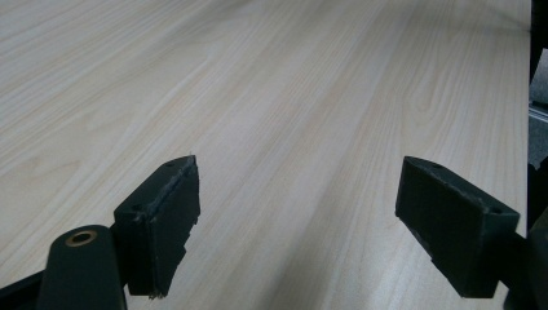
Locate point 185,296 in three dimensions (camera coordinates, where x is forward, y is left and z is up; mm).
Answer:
(125, 39, -64)

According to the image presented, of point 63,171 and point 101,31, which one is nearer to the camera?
point 63,171

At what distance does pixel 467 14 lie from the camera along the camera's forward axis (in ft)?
0.881

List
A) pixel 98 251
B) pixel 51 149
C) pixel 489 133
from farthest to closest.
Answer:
1. pixel 489 133
2. pixel 51 149
3. pixel 98 251

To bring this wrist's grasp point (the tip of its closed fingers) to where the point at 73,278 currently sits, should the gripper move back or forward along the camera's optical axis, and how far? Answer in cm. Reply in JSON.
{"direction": "back", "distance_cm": 5.9}

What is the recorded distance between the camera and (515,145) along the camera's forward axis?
0.601 ft

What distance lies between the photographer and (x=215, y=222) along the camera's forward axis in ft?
0.472

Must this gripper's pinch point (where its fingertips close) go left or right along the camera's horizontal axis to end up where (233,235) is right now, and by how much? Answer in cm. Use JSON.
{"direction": "left", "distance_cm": 3.1}

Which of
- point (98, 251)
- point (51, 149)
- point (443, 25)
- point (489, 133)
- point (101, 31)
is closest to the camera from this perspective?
point (98, 251)

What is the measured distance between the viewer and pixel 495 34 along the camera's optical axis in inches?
10.00

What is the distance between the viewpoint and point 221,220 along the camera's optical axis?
0.475ft

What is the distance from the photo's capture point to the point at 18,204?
5.63 inches

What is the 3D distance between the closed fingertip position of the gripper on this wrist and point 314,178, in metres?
0.051

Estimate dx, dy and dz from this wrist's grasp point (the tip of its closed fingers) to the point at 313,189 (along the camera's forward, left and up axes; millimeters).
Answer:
(45, -12, -13)

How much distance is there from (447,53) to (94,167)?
275 millimetres

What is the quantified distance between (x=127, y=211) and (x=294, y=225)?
3.70 inches

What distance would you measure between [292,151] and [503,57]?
21.1cm

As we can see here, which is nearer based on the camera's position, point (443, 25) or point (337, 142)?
point (337, 142)

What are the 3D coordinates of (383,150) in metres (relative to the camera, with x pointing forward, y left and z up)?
(0.175, -0.069, 0.003)

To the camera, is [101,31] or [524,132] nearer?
[524,132]

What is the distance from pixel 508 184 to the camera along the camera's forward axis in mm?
166

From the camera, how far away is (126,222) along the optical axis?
0.219 ft

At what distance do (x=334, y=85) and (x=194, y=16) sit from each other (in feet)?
0.454

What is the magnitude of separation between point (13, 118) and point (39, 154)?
0.037 metres

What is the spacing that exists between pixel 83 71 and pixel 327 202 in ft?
0.626

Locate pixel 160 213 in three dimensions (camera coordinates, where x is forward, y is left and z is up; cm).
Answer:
(7.1, 2.9, -1.5)

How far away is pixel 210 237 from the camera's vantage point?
14.0 centimetres
